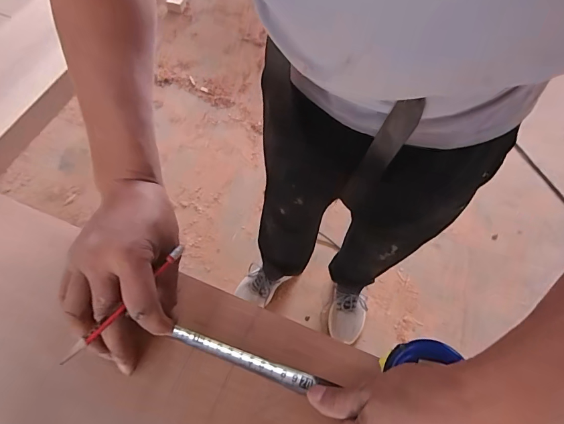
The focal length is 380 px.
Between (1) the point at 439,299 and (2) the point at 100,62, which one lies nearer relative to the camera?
(2) the point at 100,62

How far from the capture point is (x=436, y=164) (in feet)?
1.75

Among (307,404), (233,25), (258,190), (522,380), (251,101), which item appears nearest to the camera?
(522,380)

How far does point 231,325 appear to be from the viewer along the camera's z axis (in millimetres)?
343

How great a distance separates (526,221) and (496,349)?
1.37 metres

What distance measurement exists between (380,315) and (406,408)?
1026mm

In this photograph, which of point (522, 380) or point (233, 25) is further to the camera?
point (233, 25)

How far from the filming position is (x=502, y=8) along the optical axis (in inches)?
8.86

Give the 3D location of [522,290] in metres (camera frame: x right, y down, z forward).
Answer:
(0.797, 0.261, 1.265)

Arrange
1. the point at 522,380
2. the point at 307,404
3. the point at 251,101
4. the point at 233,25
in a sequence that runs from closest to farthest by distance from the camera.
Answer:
the point at 522,380 < the point at 307,404 < the point at 251,101 < the point at 233,25

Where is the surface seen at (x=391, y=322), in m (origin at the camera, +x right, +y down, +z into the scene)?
(0.348, 0.350, 1.210)

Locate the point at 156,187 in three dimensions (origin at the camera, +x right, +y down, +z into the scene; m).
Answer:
(-0.114, -0.022, 0.344)

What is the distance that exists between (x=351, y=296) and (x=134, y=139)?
3.076 feet

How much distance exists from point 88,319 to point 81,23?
0.24m

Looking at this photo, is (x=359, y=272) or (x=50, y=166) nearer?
(x=359, y=272)

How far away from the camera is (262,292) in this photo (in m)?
1.16

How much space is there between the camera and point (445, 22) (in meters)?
0.25

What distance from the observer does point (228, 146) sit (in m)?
1.53

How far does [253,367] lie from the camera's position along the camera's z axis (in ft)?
1.07

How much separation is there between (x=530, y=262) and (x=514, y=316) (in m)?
0.21

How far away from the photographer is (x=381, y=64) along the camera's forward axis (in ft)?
1.05

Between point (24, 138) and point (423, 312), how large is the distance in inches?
44.89

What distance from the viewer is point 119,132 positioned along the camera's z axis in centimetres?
33.6
